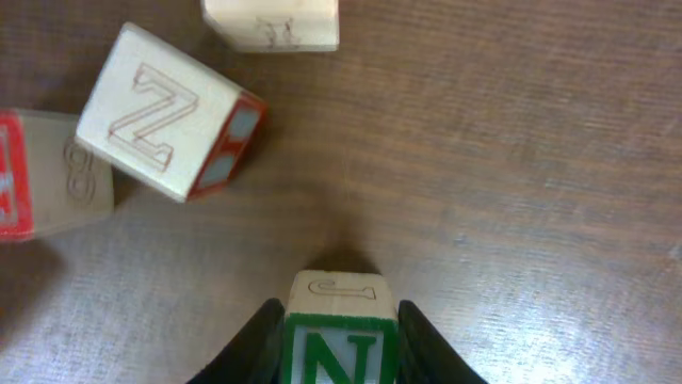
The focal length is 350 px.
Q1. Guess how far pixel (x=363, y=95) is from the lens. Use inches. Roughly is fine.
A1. 4

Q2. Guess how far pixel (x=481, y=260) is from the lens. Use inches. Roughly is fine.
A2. 5

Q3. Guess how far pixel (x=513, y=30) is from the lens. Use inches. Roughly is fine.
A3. 4

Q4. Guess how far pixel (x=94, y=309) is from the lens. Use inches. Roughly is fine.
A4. 5

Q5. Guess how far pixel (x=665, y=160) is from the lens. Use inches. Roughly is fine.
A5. 4

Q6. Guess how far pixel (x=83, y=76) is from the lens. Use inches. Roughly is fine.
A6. 4

